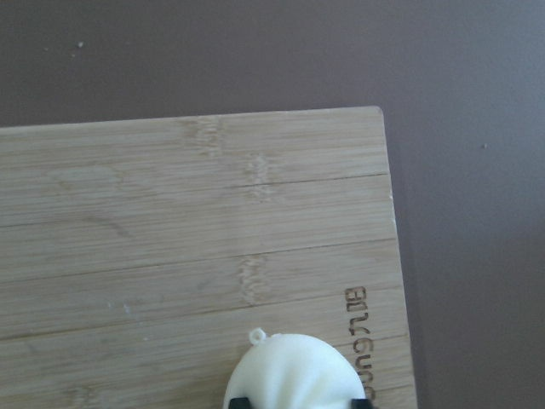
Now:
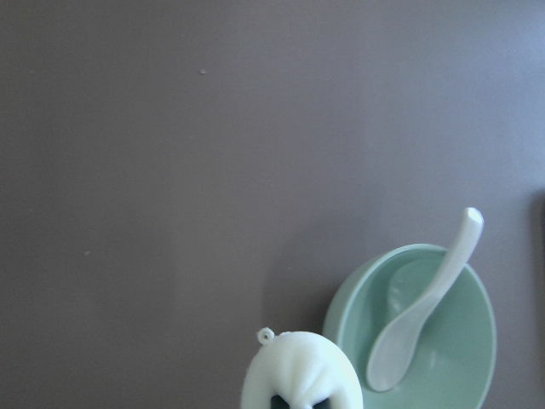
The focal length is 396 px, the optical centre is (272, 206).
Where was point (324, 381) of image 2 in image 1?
moved
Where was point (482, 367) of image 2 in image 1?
out of view
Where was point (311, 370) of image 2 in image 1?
moved
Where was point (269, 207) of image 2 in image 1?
out of view
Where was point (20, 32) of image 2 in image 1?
out of view
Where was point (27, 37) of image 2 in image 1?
out of view
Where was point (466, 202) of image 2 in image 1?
out of view
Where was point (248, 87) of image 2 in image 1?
out of view
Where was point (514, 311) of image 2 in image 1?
out of view
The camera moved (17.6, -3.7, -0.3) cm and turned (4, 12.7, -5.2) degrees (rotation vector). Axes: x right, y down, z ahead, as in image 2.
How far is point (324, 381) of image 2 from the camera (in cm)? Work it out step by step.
Match in image 1: it moved, so can't triangulate
Depth by eye ≈ 13.9 cm
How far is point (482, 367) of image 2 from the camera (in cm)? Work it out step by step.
Match in image 1: out of view, so can't triangulate
Depth by eye ≈ 28.2 cm
